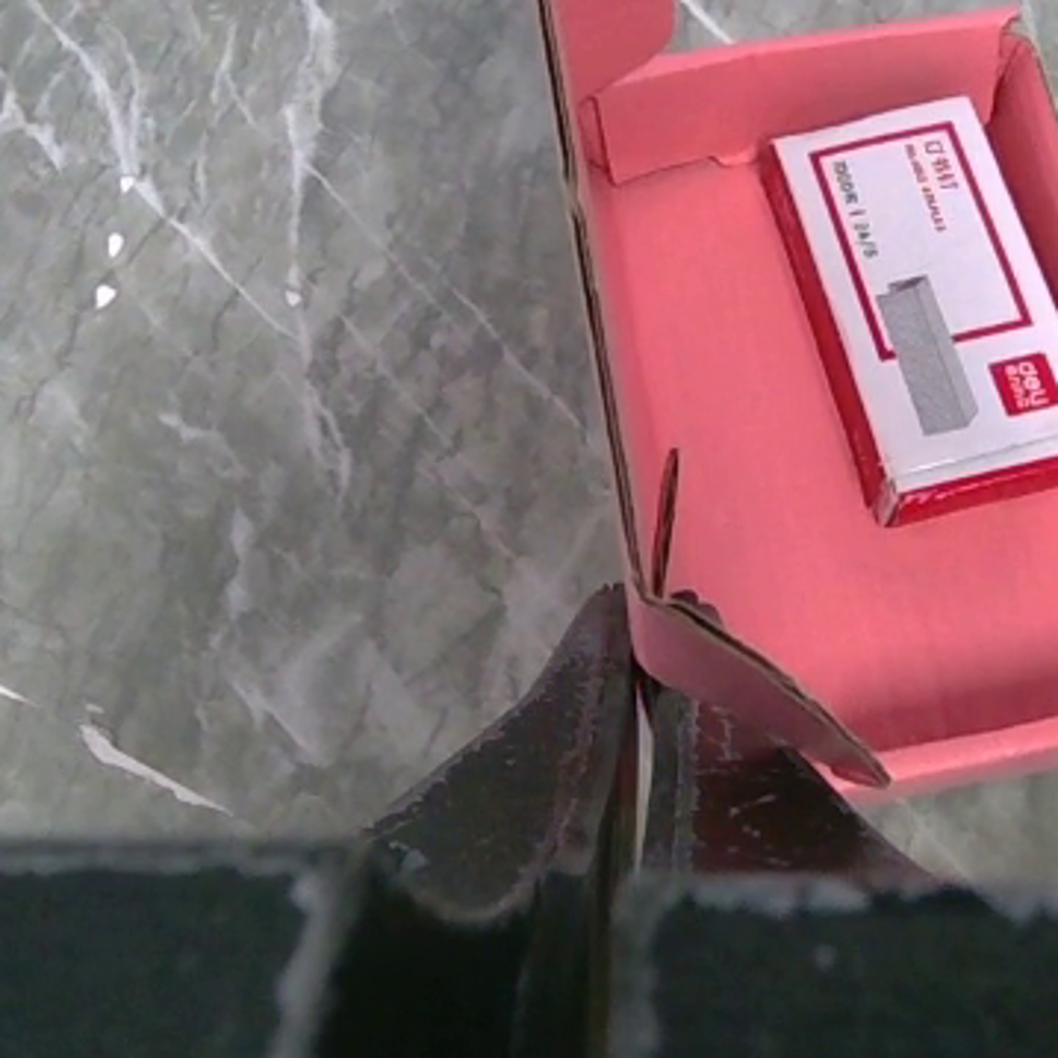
[request] Any idea how wide the small red-and-white carton at pixel 965,405 is, in inches?
[reply] Roughly 1.6 inches
[request] The small red-and-white carton at pixel 965,405 is how far from the paper box at pixel 1000,640, in inches?
[reply] Roughly 1.5 inches
